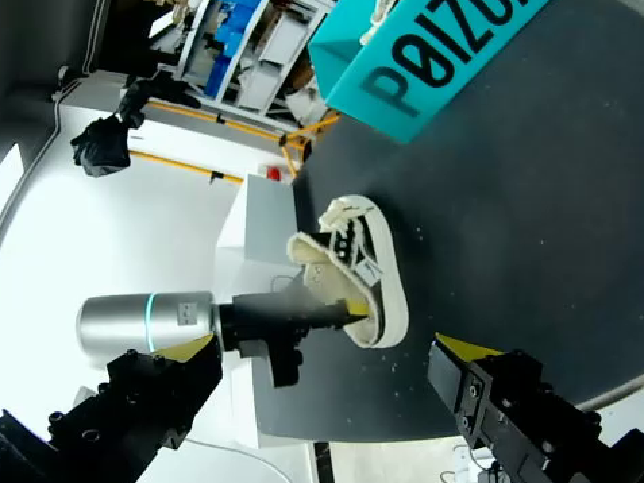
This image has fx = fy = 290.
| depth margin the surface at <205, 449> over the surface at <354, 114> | 0.9 metres |
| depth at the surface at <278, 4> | 1.6 metres |
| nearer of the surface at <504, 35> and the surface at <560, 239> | the surface at <560, 239> |
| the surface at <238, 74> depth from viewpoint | 2.0 metres |
